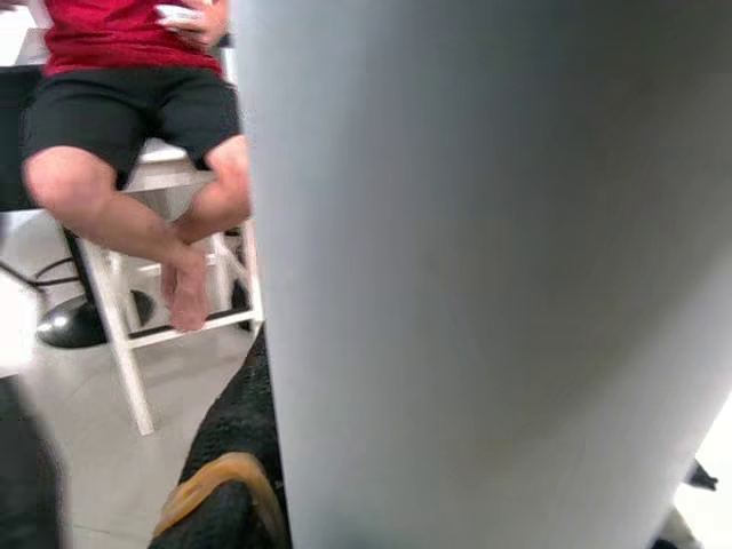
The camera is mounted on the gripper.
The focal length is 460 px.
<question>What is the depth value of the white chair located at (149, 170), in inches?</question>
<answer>35.2 inches</answer>
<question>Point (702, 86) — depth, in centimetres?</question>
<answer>3.9 centimetres</answer>
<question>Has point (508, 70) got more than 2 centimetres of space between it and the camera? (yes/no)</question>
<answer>Yes</answer>
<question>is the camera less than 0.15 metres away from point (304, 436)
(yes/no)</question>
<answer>Yes</answer>
